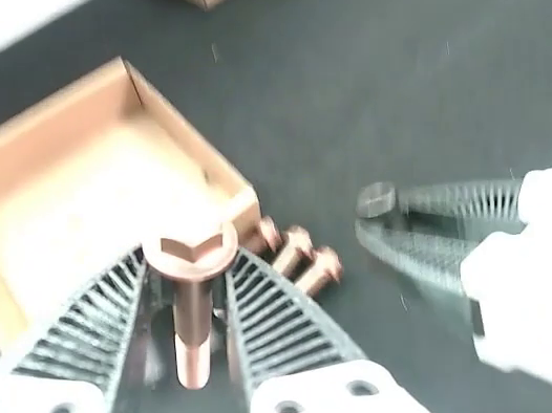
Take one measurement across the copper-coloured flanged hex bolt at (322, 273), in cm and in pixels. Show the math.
Actual size ~ 1.8 cm
Endpoints: (309, 266), (337, 281)
Size in pixels = sqrt((337 - 309)**2 + (281 - 266)**2) = 32 px
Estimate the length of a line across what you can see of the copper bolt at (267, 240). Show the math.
Actual size ~ 1.9 cm
Endpoints: (254, 229), (277, 249)
Size in pixels = sqrt((277 - 254)**2 + (249 - 229)**2) = 30 px
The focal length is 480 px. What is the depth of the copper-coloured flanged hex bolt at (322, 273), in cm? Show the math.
Distance from the camera = focal length * actual size / size in pixels = 480 * 1.8 / 32 = 27.0 cm
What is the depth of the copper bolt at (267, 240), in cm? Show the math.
Distance from the camera = focal length * actual size / size in pixels = 480 * 1.9 / 30 = 30.4 cm
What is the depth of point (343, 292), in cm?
27.9
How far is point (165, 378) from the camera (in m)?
0.26
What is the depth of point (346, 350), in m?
0.08
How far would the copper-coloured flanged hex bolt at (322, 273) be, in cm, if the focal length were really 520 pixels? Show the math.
Distance from the camera = focal length * actual size / size in pixels = 520 * 1.8 / 32 = 29.2 cm
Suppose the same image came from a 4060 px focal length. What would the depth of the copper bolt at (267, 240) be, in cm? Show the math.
Distance from the camera = focal length * actual size / size in pixels = 4060 * 1.9 / 30 = 257.1 cm
